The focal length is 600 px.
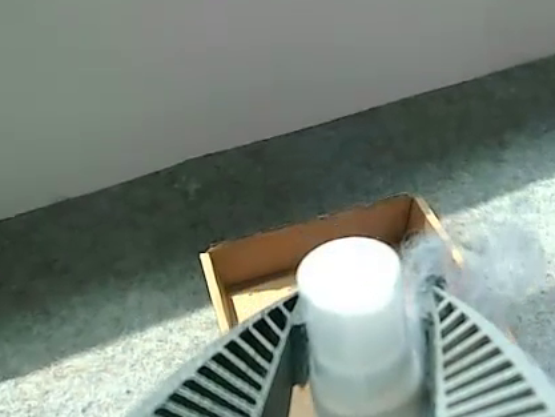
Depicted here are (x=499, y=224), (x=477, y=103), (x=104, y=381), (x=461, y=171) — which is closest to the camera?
(x=104, y=381)

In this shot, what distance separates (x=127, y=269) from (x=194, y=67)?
0.156 metres

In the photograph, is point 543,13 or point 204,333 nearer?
point 204,333

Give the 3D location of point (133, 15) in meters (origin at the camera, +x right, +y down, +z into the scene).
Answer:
(-0.094, -0.128, 0.412)

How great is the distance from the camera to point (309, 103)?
51.9 cm

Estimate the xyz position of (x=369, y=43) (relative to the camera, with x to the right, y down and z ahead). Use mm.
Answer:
(77, -138, 500)

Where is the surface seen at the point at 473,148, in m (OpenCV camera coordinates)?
(0.168, -0.052, 0.504)

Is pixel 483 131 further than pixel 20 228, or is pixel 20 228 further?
pixel 483 131

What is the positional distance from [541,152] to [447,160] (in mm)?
81

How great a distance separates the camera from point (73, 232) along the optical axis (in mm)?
465

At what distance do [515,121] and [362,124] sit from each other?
0.452 feet

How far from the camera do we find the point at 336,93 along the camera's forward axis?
52.3 cm

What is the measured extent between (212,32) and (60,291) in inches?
8.25

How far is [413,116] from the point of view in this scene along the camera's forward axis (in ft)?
1.768

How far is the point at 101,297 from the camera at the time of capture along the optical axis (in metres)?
0.421

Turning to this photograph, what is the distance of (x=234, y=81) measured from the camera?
47.7 centimetres

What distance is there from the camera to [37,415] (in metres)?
0.365

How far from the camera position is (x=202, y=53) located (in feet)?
1.477

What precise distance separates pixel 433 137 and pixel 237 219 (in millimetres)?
188

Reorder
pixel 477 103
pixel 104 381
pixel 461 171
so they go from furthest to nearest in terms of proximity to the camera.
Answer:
pixel 477 103
pixel 461 171
pixel 104 381

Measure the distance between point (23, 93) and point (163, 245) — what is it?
0.450ft

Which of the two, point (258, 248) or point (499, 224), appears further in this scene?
point (499, 224)

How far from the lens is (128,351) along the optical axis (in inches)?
15.36
